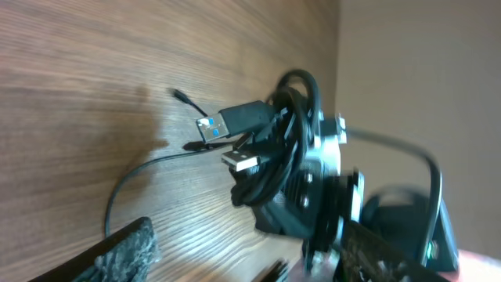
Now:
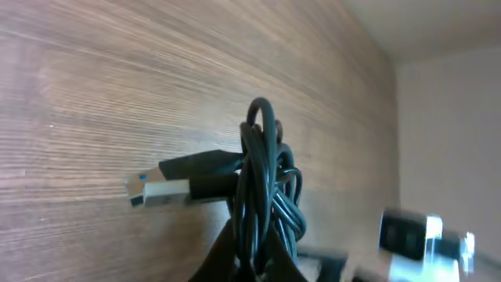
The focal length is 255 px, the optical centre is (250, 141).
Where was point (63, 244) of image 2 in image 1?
out of view
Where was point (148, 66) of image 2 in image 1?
out of view
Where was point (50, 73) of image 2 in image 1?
out of view
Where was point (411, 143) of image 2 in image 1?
[349, 75]
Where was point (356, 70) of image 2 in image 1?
out of view
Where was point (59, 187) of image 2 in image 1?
out of view
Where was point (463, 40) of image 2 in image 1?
out of view
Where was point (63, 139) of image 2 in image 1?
out of view
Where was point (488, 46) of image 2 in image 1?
out of view
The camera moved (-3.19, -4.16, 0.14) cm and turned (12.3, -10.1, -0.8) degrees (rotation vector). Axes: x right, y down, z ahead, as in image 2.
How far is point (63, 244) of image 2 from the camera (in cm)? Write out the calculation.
In image 1: out of view, so can't triangulate
Depth ≈ 16.9 cm
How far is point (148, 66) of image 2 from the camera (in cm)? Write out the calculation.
In image 1: out of view, so can't triangulate
Depth ≈ 21.8 cm
